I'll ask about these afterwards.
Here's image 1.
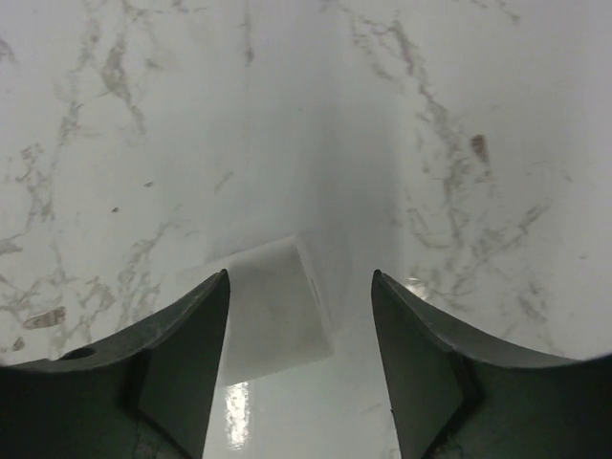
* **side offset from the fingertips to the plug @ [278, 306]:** left 0.011 metres
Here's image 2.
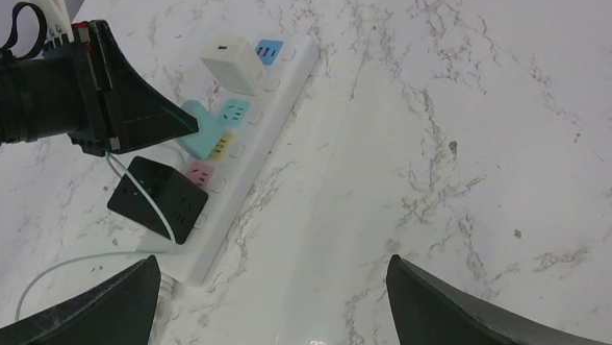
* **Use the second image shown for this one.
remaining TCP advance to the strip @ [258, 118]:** 0.276 metres
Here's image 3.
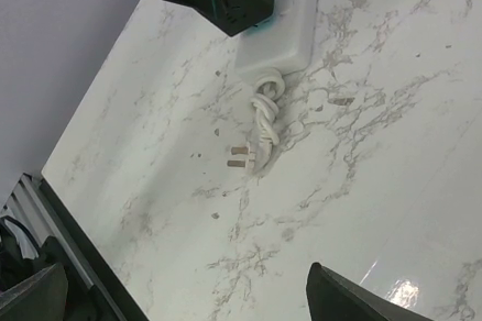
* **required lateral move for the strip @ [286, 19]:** right
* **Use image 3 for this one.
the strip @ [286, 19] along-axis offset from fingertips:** 0.356 metres
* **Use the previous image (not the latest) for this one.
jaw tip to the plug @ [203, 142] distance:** 0.282 metres
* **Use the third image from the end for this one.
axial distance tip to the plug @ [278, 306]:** 0.011 metres
